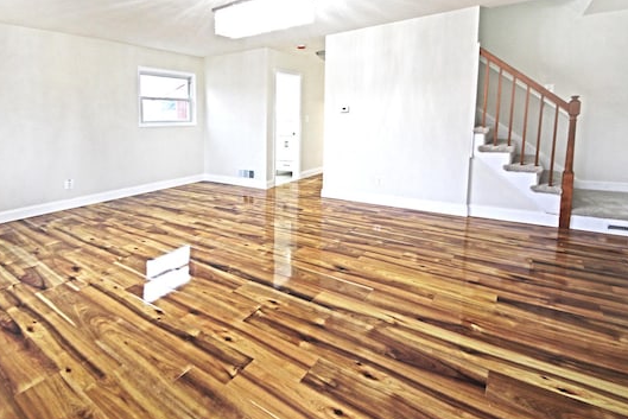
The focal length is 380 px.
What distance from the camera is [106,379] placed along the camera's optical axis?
1.79 metres

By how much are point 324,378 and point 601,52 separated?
5.33m

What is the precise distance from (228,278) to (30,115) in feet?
12.3

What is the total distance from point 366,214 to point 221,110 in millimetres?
3609

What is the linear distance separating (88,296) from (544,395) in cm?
270

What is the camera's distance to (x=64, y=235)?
13.0ft

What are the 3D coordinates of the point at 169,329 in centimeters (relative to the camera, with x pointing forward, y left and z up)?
(220, 82, -68)

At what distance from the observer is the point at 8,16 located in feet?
13.2

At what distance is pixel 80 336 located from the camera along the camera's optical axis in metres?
2.13

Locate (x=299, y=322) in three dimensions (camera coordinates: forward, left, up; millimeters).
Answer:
(2251, 80, -663)

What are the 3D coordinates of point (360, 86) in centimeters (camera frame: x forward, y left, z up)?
(515, -65, 173)

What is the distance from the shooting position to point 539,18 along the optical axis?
4.83 metres

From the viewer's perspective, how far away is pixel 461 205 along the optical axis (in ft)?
15.1

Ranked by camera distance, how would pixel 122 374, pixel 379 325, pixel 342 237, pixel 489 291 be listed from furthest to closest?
pixel 342 237 → pixel 489 291 → pixel 379 325 → pixel 122 374

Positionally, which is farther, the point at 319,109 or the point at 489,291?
the point at 319,109

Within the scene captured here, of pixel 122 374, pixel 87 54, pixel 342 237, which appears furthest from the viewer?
pixel 87 54

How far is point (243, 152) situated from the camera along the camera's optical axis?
6.63m

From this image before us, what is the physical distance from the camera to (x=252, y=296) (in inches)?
102

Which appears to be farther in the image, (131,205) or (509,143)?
(131,205)

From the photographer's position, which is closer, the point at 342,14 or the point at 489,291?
the point at 489,291

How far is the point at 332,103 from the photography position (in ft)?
17.9

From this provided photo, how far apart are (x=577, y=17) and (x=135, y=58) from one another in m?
6.20

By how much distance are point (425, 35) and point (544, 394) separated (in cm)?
411
